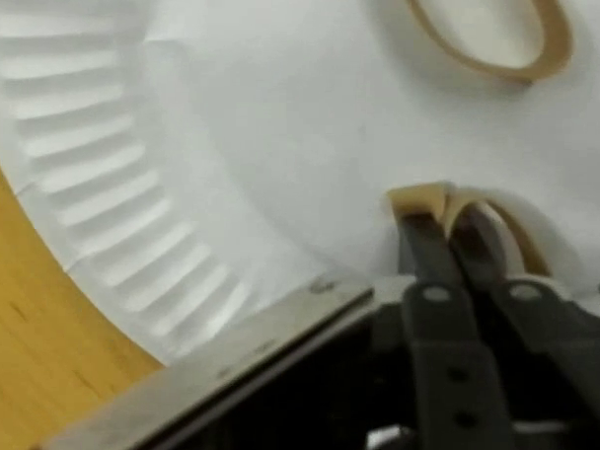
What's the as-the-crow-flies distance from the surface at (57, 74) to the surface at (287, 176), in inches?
2.3 inches
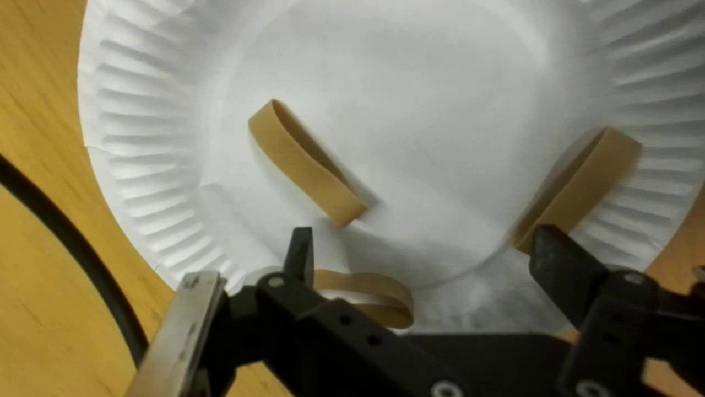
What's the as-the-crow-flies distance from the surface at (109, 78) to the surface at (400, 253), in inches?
5.5 inches
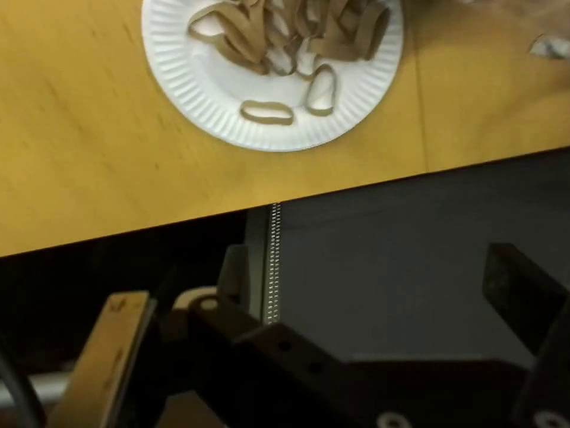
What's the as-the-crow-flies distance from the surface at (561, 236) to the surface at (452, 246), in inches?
4.3 inches
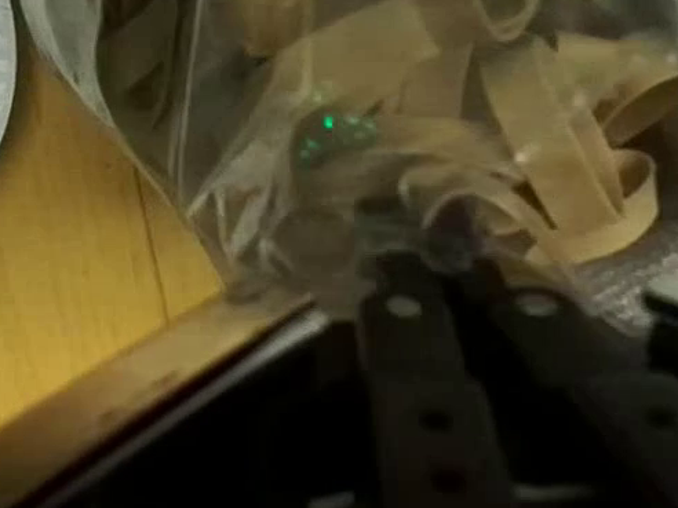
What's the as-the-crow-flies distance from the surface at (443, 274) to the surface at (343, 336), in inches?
0.9 inches
